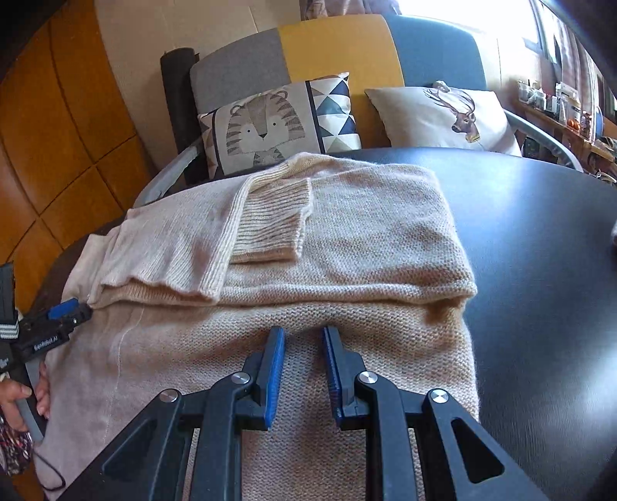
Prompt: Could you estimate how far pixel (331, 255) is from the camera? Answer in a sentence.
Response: That's 14.1 cm.

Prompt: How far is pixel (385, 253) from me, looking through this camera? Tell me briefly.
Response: Depth: 13.1 cm.

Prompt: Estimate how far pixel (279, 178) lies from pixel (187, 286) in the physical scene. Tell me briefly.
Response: ~13.2 cm

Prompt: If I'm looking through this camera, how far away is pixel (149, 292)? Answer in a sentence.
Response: It's about 15.2 cm away.

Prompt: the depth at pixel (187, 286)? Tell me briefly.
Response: Somewhere near 14.2 cm.

